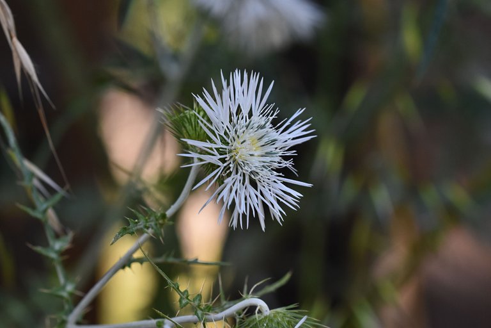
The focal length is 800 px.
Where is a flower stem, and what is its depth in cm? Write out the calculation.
Location: (128, 253)
Endpoints: (67, 326), (197, 167)
Apparent size = √((197 - 67)² + (326 - 167)²) = 205 px
Actual size ≈ 5.5 cm
Distance from the camera = focal length · actual size / apparent size = 800 · 5.5 / 205 = 21.5 cm
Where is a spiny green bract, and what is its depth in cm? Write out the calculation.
Location: (189, 129)
Endpoints: (176, 105), (218, 184)
Apparent size = √((218 - 176)² + (184 - 105)²) = 89 px
Actual size ≈ 2.3 cm
Distance from the camera = focal length · actual size / apparent size = 800 · 2.3 / 89 = 20.7 cm
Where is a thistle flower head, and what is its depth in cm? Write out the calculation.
Location: (247, 149)
Endpoints: (230, 75), (263, 229)
Apparent size = √((263 - 230)² + (229 - 75)²) = 157 px
Actual size ≈ 3.9 cm
Distance from the camera = focal length · actual size / apparent size = 800 · 3.9 / 157 = 19.9 cm
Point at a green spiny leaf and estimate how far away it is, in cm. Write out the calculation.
Location: (143, 223)
Endpoints: (110, 242), (166, 216)
Apparent size = √((166 - 110)² + (242 - 216)²) = 62 px
Actual size ≈ 1.6 cm
Distance from the camera = focal length · actual size / apparent size = 800 · 1.6 / 62 = 20.6 cm
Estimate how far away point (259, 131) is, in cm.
20.2
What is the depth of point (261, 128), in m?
0.207
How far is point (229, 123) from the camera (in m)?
0.197
